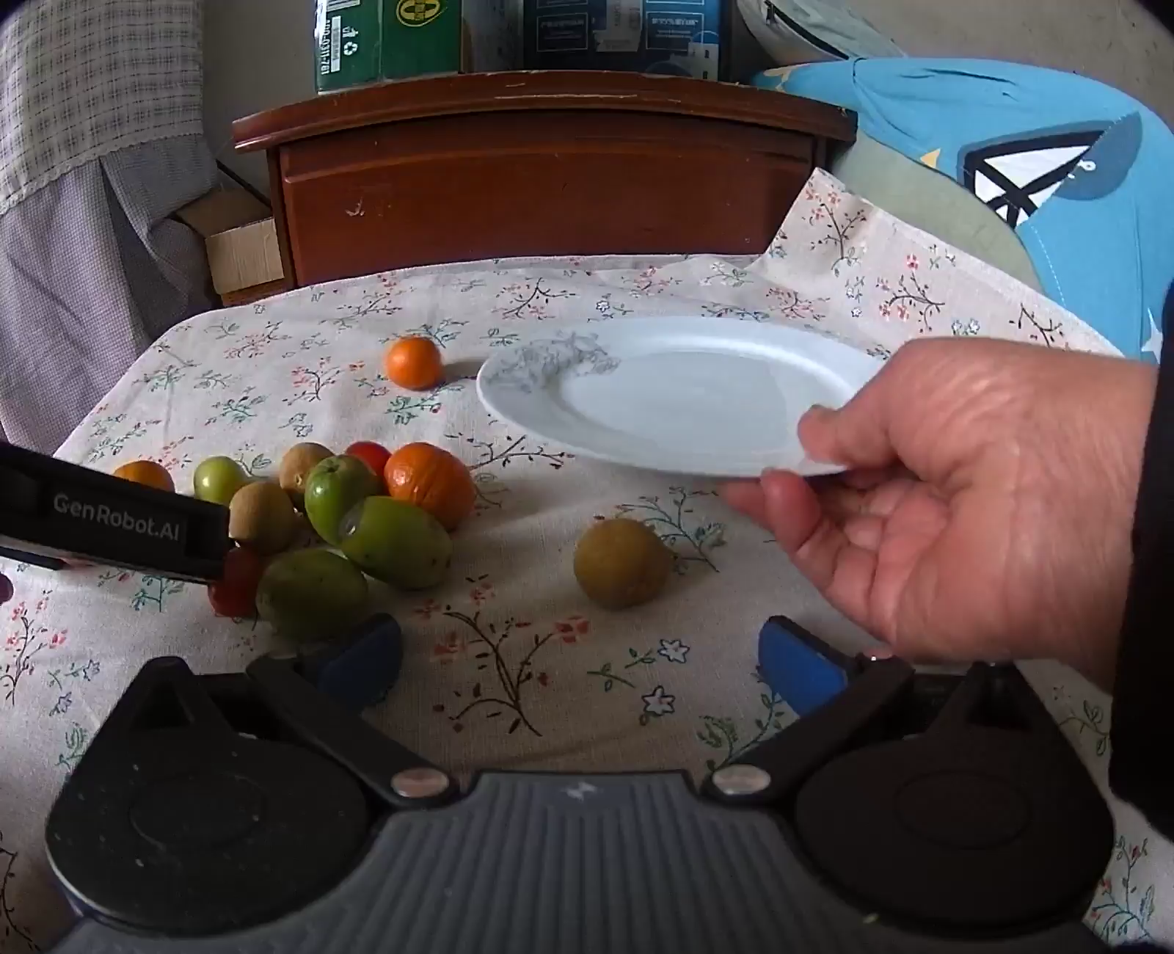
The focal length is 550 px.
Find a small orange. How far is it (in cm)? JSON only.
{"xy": [422, 475], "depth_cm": 17.6}
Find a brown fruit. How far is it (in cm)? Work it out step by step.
Location: (621, 561)
Opposite edges: (588, 529), (652, 598)
Apparent size = √((652 − 588)² + (598 − 529)²) = 94 px
True size ≈ 2.8 cm
Depth = focal length × true size ÷ apparent size = 550 × 2.8 ÷ 94 = 16.4 cm
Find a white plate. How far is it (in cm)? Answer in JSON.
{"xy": [706, 372], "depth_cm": 24.5}
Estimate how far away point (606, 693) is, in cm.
14.1
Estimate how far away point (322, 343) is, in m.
0.328
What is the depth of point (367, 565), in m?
0.155
